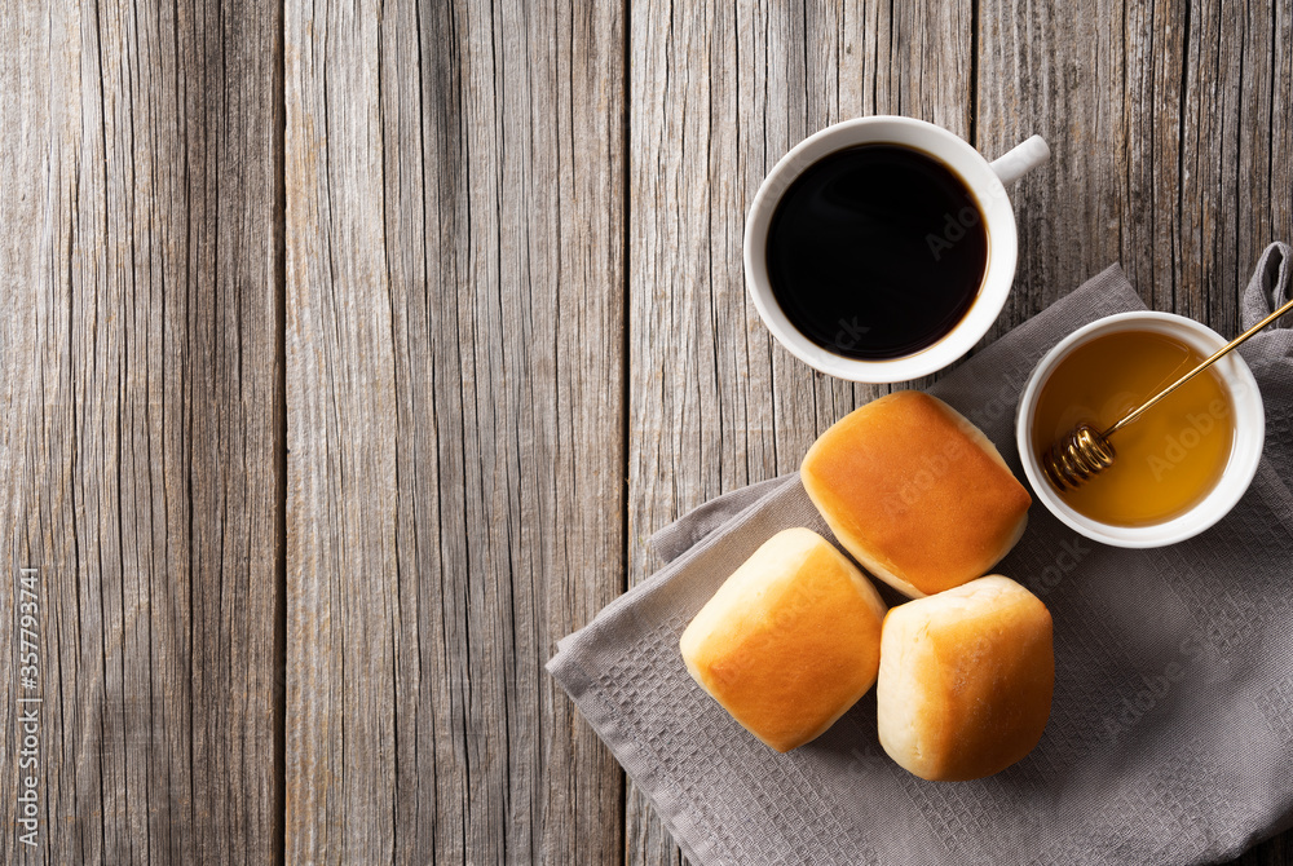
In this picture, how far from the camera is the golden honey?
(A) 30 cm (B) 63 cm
(A)
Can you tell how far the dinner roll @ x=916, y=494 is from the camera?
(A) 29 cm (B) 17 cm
(A)
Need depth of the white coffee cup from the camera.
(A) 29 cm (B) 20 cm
(A)
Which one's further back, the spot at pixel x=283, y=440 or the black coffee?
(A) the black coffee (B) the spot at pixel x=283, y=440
(B)
